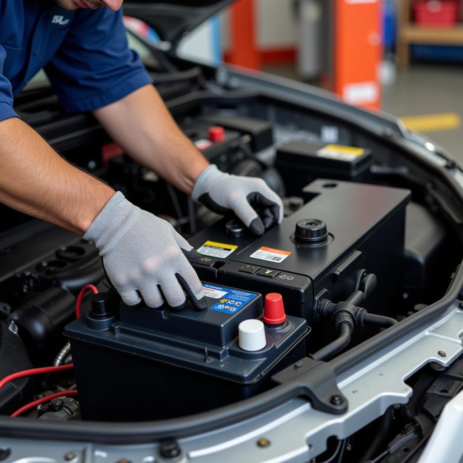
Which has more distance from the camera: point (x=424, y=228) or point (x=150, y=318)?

Point (x=424, y=228).

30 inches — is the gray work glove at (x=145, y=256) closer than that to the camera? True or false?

False.

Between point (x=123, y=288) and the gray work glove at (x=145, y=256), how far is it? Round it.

~2 inches.

